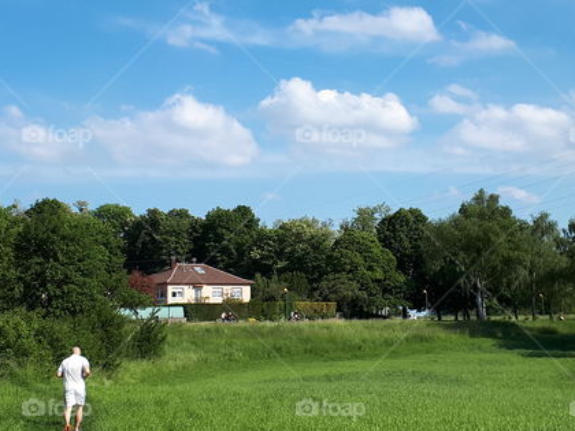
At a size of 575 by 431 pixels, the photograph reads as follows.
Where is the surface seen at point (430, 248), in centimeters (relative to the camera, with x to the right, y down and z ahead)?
(1355, 316, 7302)

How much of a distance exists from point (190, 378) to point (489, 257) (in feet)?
129

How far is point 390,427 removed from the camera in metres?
12.9

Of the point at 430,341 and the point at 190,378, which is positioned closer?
the point at 190,378

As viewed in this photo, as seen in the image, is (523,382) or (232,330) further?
(232,330)

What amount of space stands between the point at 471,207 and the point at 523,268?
7479 mm

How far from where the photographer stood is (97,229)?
126 ft

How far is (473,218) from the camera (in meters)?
67.9

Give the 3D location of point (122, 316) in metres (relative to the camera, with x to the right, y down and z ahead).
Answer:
(-6.78, 4.20, 32.13)

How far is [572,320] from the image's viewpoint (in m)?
73.9

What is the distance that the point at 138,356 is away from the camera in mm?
33052

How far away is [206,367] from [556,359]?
17.5m

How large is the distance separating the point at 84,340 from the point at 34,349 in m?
1.72

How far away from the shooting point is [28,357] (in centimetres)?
2746

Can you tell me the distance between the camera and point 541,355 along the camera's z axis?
139 feet

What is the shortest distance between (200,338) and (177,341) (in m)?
2.16

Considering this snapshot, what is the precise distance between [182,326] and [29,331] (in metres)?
21.7

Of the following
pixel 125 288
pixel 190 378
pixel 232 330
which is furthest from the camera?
pixel 232 330

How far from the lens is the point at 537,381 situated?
84.5ft

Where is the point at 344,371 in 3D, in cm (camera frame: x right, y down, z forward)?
(252, 691, 3414)

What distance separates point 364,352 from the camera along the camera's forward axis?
4836cm

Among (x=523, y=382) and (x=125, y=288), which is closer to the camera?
(x=523, y=382)

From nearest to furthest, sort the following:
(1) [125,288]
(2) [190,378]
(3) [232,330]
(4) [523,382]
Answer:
(4) [523,382] → (2) [190,378] → (1) [125,288] → (3) [232,330]
